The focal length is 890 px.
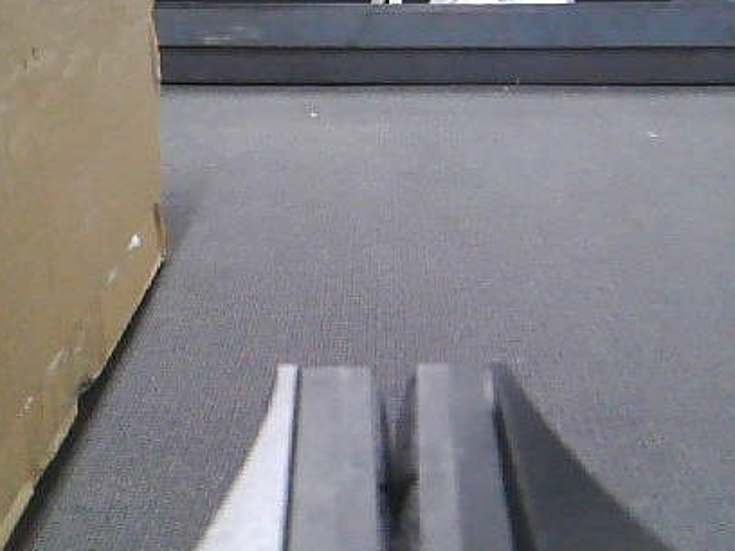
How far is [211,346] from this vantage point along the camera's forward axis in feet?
1.518

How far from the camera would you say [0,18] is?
0.298m

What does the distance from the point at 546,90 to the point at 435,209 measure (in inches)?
14.40

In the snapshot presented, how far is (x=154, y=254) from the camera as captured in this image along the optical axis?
53.0 cm

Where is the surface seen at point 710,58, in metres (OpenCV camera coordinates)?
(0.378, -0.239, 0.957)

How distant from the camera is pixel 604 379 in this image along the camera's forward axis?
0.429 metres

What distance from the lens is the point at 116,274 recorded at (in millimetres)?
448

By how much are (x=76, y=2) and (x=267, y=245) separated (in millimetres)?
234

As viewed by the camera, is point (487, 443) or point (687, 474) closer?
point (487, 443)

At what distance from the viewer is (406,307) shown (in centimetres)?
49.6

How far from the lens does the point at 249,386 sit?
0.428 m

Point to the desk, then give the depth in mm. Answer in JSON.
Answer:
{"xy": [626, 252], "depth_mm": 556}

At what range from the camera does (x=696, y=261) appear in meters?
0.543

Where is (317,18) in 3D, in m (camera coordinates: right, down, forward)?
(-0.054, -0.279, 0.947)

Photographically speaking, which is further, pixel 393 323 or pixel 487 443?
pixel 393 323

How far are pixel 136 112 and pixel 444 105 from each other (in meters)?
0.469

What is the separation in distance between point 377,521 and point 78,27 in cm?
34.1

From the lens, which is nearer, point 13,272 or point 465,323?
point 13,272
